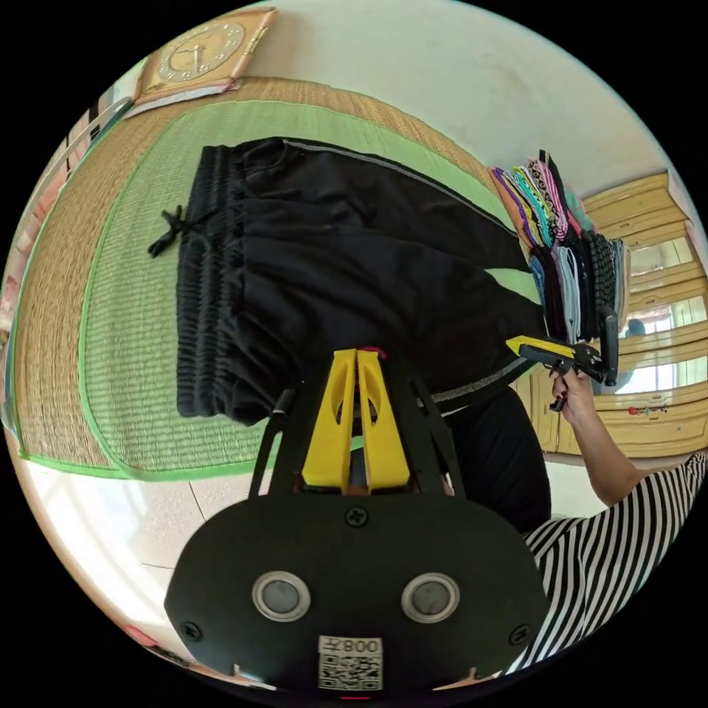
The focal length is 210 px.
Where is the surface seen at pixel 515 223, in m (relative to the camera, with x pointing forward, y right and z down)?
(0.618, 0.681, -0.589)

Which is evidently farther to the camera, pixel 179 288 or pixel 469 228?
pixel 469 228

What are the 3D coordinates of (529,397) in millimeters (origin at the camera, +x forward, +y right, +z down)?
(1392, 1478, 319)

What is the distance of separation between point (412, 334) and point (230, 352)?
21.7 cm

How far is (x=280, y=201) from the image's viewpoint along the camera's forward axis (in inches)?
8.07

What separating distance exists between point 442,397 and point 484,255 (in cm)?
40.3

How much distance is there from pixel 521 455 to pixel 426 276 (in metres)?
0.38

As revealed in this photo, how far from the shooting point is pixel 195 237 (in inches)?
6.30

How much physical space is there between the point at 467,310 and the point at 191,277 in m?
0.41

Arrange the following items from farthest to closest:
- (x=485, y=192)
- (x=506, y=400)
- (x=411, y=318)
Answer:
1. (x=485, y=192)
2. (x=506, y=400)
3. (x=411, y=318)

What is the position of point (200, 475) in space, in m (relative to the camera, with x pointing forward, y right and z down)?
(0.157, -0.159, 0.117)

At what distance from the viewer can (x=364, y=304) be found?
243 mm

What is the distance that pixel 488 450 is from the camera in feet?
1.06

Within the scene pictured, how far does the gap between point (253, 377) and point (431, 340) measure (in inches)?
9.30

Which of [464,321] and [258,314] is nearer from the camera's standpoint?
[258,314]

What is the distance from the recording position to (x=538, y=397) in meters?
1.33

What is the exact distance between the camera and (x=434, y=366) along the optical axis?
0.29 meters

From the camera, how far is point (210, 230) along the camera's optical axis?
165 millimetres

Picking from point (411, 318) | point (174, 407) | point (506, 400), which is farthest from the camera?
point (506, 400)

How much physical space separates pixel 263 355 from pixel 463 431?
36.2 cm

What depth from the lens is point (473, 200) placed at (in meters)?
0.48

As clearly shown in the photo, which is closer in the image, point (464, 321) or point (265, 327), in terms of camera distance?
point (265, 327)

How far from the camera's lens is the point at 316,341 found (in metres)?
0.21
